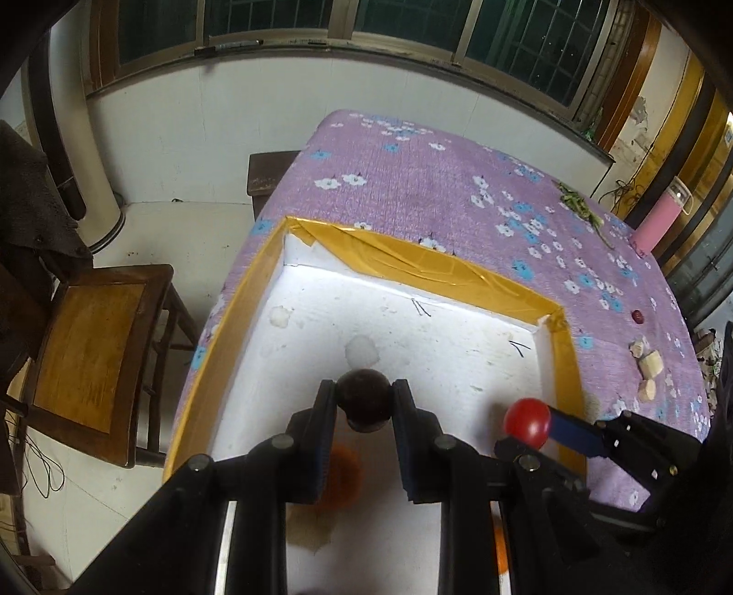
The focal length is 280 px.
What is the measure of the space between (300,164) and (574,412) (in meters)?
0.360

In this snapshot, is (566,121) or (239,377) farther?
(566,121)

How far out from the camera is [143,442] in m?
0.405

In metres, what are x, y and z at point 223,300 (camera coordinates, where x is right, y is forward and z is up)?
(-0.098, 0.182, 0.010)

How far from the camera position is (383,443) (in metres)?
0.147

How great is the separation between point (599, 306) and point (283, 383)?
0.366 m

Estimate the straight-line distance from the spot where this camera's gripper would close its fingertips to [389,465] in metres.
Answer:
0.053

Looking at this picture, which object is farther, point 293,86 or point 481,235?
point 293,86

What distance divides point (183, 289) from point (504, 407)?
122.5 cm

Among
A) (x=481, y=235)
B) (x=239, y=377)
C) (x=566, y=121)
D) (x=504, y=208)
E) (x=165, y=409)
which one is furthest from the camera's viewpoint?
(x=566, y=121)

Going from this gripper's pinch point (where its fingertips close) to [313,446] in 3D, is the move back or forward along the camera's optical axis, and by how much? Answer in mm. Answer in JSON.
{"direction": "back", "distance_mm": 54}

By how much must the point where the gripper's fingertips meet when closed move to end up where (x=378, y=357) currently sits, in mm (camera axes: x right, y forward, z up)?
(10, 45, 8)

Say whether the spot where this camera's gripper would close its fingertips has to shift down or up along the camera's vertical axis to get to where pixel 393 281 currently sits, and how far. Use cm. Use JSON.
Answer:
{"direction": "up", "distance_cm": 5.9}

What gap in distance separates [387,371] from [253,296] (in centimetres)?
9.2

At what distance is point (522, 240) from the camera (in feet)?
0.962

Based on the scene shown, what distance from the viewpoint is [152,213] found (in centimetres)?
122.0

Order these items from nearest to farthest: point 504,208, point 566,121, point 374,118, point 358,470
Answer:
point 358,470 < point 504,208 < point 374,118 < point 566,121

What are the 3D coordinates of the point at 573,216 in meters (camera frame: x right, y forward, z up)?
(0.391, 0.389, 0.183)

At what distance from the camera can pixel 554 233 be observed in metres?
0.329

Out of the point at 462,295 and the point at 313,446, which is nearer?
the point at 313,446

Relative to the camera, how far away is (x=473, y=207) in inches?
11.95

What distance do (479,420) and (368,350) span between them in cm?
8.9

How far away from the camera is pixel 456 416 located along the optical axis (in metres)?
0.164

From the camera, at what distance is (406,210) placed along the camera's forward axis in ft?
0.889

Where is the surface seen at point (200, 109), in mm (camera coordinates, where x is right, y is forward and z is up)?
(-711, 839, 907)

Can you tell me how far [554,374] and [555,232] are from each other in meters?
0.264

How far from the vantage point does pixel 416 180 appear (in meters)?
0.304
